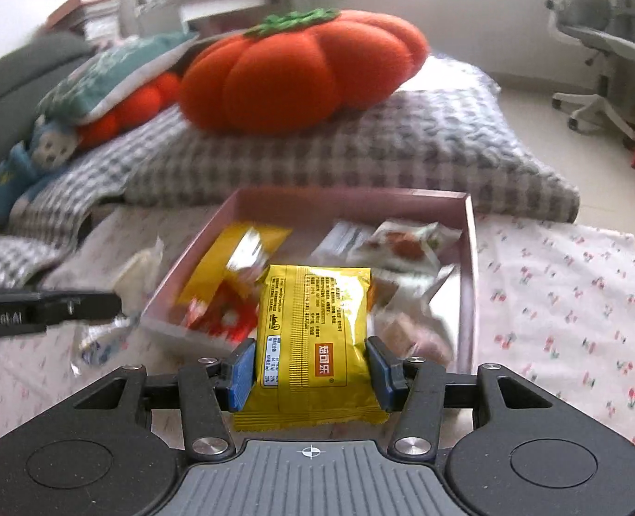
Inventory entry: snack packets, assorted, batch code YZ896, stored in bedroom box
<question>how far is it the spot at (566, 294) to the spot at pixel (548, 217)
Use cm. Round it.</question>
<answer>12</answer>
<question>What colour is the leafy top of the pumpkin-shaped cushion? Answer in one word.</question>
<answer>Green</answer>
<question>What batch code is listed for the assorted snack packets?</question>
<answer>The batch code listed is YZ896.</answer>
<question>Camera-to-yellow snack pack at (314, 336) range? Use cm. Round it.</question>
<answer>13</answer>
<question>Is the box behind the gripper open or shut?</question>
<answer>Open at the top</answer>
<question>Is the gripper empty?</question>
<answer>No, the gripper is holding a packet.</answer>
